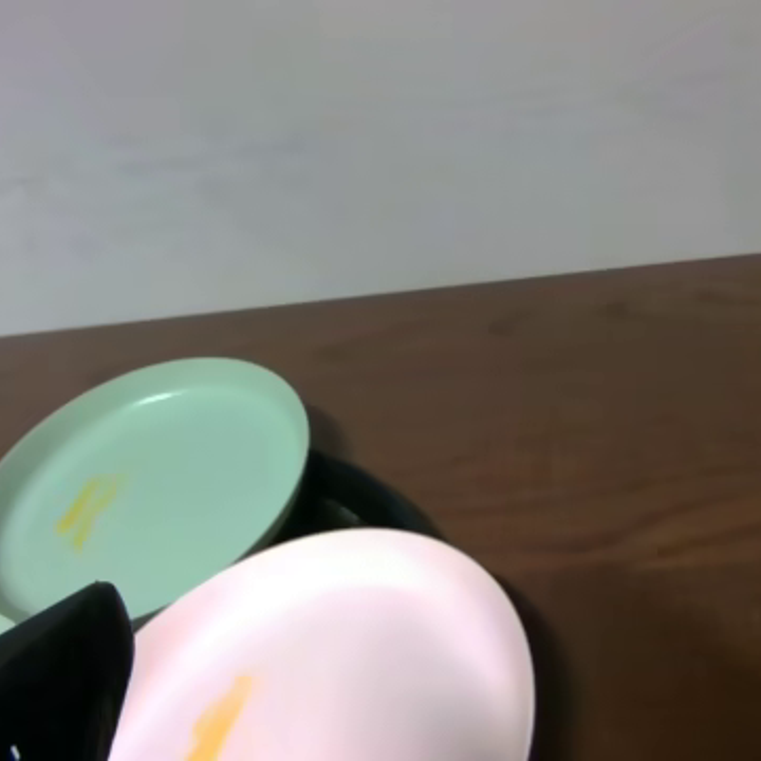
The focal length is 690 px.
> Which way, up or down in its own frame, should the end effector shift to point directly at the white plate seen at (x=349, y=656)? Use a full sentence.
For pointing at the white plate seen at (x=349, y=656), the required vertical shift in the end effector's frame is down.
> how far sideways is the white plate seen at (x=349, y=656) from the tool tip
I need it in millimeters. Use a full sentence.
Taken left-right from the claw, the white plate seen at (x=349, y=656) is located 40 mm to the left.
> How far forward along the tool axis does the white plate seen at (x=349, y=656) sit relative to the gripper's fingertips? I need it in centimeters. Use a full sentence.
Depth-wise, along the approach, the white plate seen at (x=349, y=656) lies in front of the fingers by 13.0 cm.
